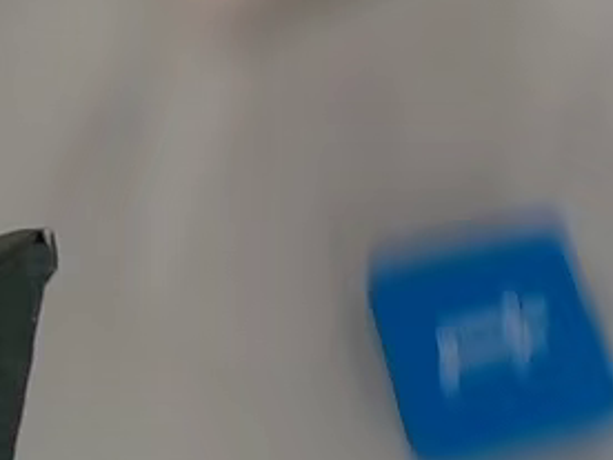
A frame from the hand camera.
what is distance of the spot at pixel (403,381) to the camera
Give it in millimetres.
around 139mm
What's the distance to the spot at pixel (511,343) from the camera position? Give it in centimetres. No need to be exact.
around 14cm
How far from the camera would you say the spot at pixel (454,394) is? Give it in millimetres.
around 136mm
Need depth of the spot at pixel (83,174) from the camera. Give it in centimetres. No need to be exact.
around 17cm
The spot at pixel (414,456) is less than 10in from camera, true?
yes
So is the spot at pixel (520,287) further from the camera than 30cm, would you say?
no
